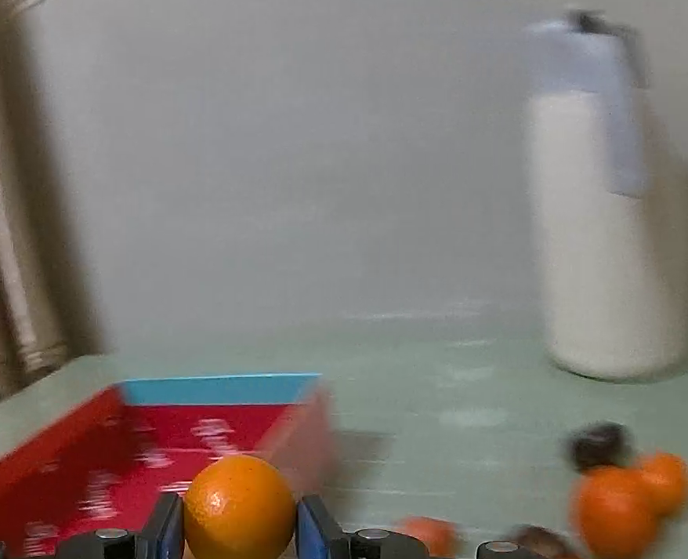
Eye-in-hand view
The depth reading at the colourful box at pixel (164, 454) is 39.4 centimetres.
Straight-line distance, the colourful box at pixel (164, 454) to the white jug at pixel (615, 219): 35.7 centimetres.
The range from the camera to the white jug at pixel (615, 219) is 37.2 centimetres.
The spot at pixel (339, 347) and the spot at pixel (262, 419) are 22.5 centimetres apart.
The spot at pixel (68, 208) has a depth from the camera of 74.3 centimetres.
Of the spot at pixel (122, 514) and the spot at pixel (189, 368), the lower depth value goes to the spot at pixel (122, 514).
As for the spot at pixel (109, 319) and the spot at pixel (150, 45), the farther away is the spot at pixel (109, 319).
